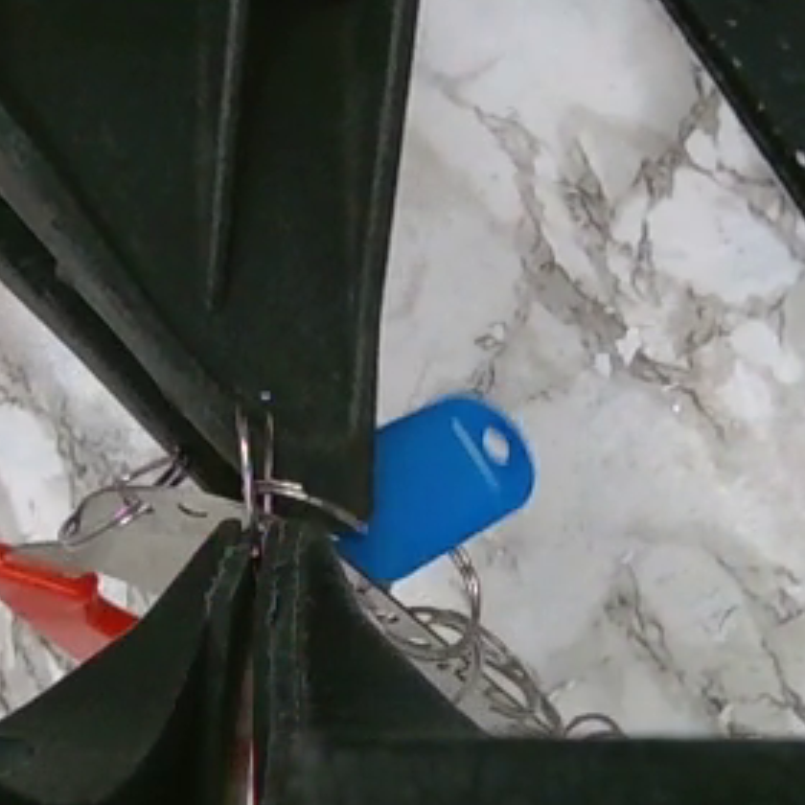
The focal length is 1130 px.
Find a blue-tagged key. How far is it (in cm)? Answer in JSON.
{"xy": [455, 467], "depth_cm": 18.0}
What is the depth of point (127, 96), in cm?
14.4
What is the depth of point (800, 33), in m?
0.411
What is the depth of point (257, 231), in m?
0.150
